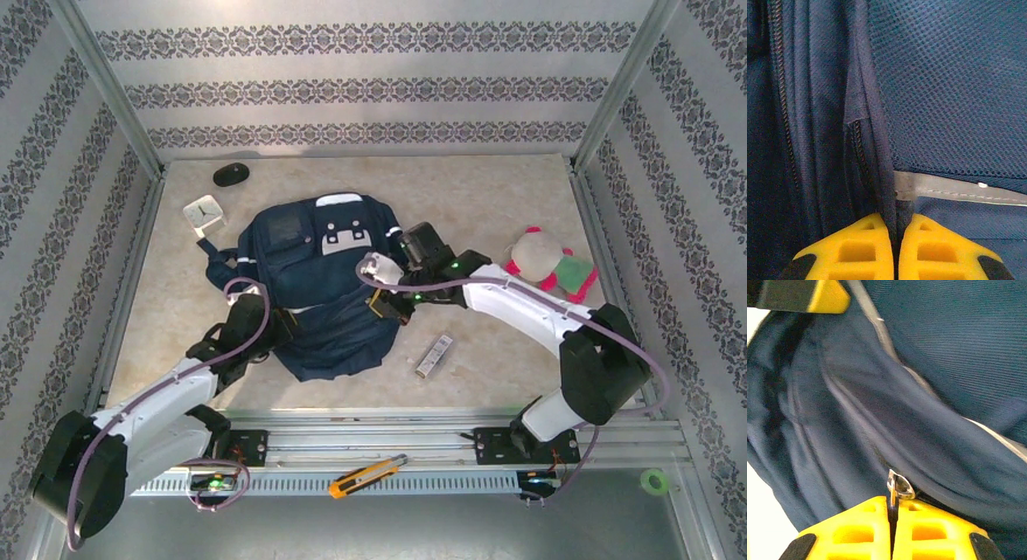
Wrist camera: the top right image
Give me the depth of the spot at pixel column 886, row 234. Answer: 7.4 centimeters
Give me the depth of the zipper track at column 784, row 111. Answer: 9.0 centimeters
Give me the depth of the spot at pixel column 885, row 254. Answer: 6.4 centimeters
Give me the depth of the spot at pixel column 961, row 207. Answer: 11.5 centimeters
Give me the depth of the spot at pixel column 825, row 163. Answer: 9.3 centimeters
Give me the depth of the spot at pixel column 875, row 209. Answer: 9.4 centimeters
